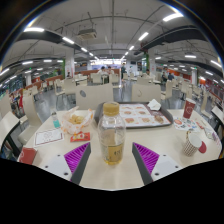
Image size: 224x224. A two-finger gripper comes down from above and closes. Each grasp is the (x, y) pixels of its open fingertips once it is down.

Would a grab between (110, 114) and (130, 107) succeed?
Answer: No

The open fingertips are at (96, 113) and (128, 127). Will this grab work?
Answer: Yes

